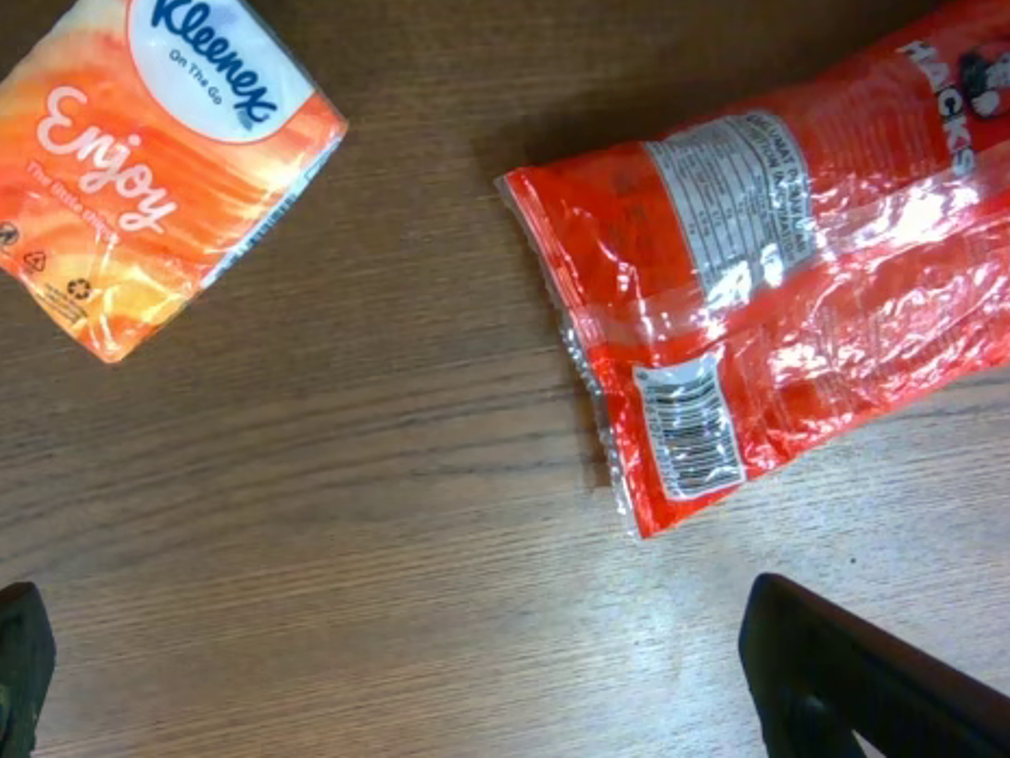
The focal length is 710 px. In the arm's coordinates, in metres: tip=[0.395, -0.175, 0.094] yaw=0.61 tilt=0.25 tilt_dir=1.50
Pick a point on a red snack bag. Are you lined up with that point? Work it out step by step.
Red snack bag: pixel (813, 257)
Going straight down, the gripper lands at: (338, 396)
Error right in the image ≈ 0.116 m
Error up in the image ≈ 0.040 m
Image right, in the arm's axes = (cos(yaw), sin(yaw)) = (cos(0.61), sin(0.61)) = (0.820, 0.573)
Image up, in the arm's axes = (-sin(yaw), cos(yaw)) = (-0.573, 0.820)
Move = error right × image right + error up × image up = 0.116 × (0.820, 0.573) + 0.040 × (-0.573, 0.820) = (0.072, 0.099) m
Target = tip + move = (0.395, -0.175) + (0.072, 0.099) = (0.467, -0.076) m
Length of the move = √(0.072² + 0.099²) = 0.122 m
Lined up (within 0.02 m)? 0.122 ≥ 0.02, so no
